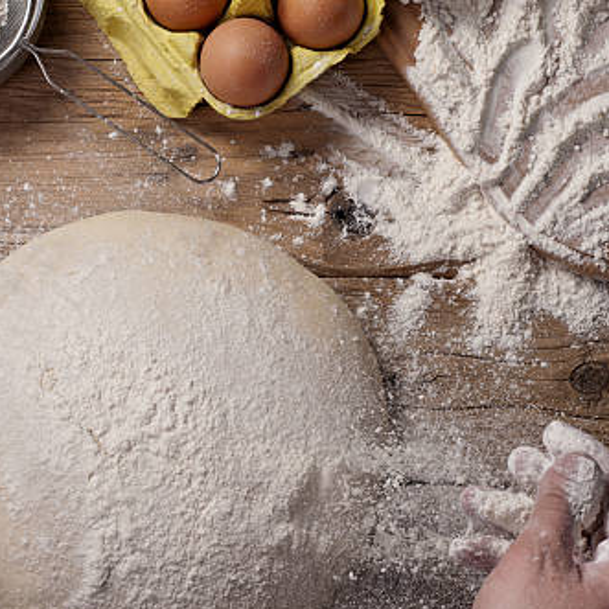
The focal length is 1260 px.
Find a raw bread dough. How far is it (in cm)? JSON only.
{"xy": [144, 448], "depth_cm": 61.7}
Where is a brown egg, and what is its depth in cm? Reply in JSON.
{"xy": [245, 61], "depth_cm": 64.7}
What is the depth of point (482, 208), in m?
0.691
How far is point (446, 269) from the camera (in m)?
0.701
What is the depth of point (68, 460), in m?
0.616
